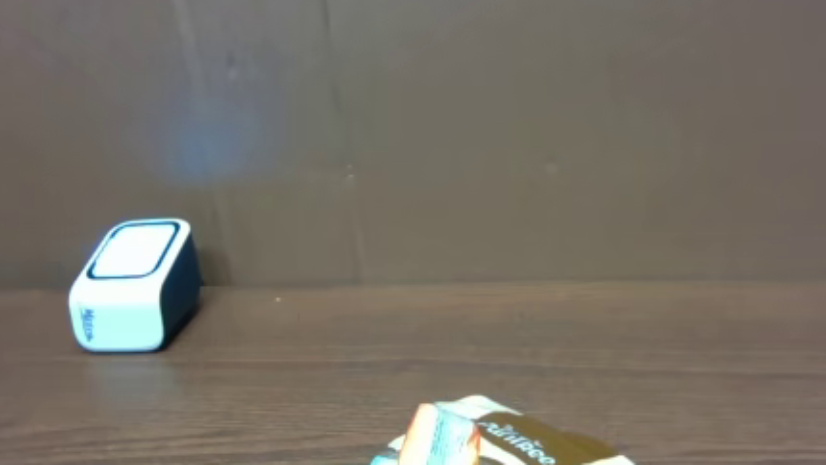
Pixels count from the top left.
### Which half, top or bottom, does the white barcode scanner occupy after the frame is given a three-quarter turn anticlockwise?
top

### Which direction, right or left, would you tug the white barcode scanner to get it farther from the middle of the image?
left

